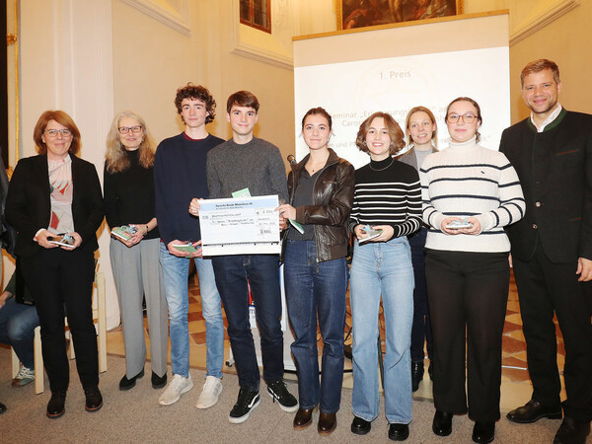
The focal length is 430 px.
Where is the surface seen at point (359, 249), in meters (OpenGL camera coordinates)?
(0.36, -0.16, -2.50)

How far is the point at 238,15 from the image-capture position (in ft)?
27.5

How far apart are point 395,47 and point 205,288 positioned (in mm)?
2726

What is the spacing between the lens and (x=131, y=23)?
589 centimetres

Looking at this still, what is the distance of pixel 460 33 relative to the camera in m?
3.82

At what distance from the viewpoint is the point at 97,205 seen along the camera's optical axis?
9.93ft

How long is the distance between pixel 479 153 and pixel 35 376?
344cm

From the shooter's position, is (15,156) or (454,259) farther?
(15,156)

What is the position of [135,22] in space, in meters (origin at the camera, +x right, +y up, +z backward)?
(-2.24, 2.79, -5.97)

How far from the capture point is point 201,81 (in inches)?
307

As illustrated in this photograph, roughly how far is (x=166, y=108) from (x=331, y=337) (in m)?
5.37

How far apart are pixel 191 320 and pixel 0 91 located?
10.9 ft

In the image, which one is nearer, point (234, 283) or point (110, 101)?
point (234, 283)

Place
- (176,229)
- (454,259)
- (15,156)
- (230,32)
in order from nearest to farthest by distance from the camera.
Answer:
(454,259) < (176,229) < (15,156) < (230,32)

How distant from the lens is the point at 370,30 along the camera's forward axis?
401 cm

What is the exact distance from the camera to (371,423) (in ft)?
8.99

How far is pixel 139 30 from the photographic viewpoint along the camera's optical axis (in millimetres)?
6067

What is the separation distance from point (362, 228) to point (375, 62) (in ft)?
7.40

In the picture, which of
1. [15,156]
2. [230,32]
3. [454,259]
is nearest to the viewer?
[454,259]

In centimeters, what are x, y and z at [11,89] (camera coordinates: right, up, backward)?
(-308, 144, -456)

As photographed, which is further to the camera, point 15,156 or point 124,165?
point 15,156

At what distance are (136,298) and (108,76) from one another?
3.05 metres

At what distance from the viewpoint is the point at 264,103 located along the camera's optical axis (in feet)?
30.1
